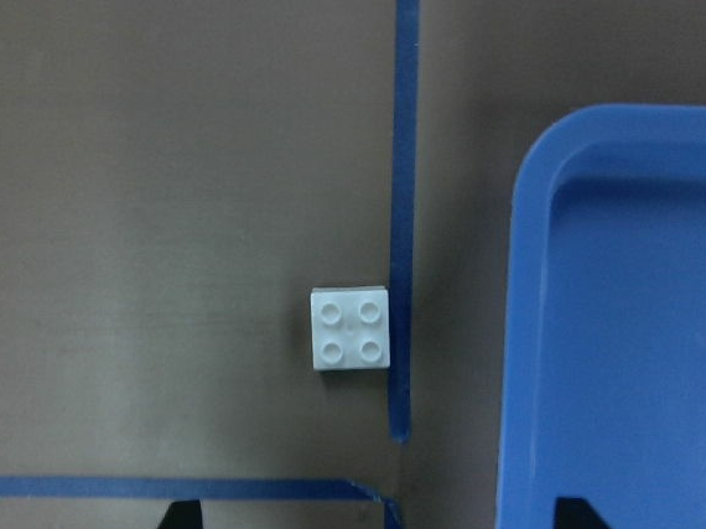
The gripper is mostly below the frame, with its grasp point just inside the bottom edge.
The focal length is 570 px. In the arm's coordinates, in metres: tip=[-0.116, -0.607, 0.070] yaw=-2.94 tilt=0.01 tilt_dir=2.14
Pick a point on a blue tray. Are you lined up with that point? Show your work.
Blue tray: at (614, 421)
Where the gripper would land: (364, 409)
Error right in the image ≈ 0.107 m
Error up in the image ≈ -0.006 m
Image right, in the arm's axes = (cos(yaw), sin(yaw)) = (cos(-2.94), sin(-2.94)) = (-0.980, -0.200)
Image up, in the arm's axes = (-sin(yaw), cos(yaw)) = (0.200, -0.980)
Move = error right * image right + error up * image up = 0.107 * (-0.980, -0.200) + (-0.006) * (0.200, -0.980) = (-0.106, -0.016) m
Target = tip + move = (-0.116, -0.607) + (-0.106, -0.016) = (-0.222, -0.623) m
Distance to move = sqrt((-0.106)^2 + (-0.016)^2) = 0.107 m
Lined up (within 0.02 m)? 0.107 >= 0.02, so no
